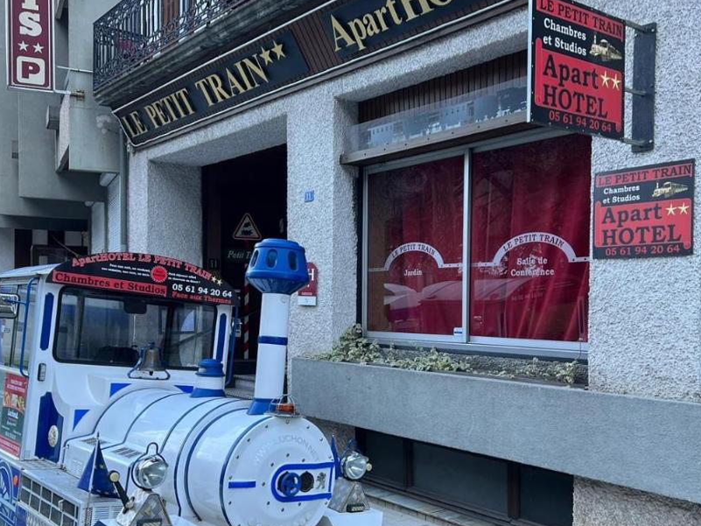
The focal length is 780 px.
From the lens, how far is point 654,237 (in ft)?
16.5

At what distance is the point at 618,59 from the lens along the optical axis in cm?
502

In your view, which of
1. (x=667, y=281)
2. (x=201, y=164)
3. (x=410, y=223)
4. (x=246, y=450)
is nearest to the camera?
(x=246, y=450)

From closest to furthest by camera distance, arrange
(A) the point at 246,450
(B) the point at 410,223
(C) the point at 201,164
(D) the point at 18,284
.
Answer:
1. (A) the point at 246,450
2. (D) the point at 18,284
3. (B) the point at 410,223
4. (C) the point at 201,164

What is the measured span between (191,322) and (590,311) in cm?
297

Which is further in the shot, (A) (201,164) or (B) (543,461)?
(A) (201,164)

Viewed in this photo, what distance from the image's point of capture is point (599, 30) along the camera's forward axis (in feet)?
16.1

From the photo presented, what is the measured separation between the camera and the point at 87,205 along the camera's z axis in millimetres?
14793

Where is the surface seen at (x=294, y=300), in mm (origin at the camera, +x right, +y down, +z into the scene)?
(-603, 408, 8376)

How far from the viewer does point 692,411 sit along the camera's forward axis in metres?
4.54

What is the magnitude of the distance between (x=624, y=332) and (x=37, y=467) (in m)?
4.11

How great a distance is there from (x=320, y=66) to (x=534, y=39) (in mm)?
3894

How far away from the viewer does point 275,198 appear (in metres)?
13.0

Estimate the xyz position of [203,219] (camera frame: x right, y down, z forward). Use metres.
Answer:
(-2.29, -0.67, 12.18)

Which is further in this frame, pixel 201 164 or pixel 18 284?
pixel 201 164

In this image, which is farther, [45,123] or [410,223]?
[45,123]

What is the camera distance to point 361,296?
8.13 metres

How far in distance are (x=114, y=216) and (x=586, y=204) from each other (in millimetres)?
8755

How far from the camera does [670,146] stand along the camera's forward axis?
4999mm

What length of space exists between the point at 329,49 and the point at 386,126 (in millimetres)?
998

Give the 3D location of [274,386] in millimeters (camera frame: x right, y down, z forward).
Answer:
(-433, 702, 4395)

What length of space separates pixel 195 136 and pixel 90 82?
2.76m

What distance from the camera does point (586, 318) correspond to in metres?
5.99
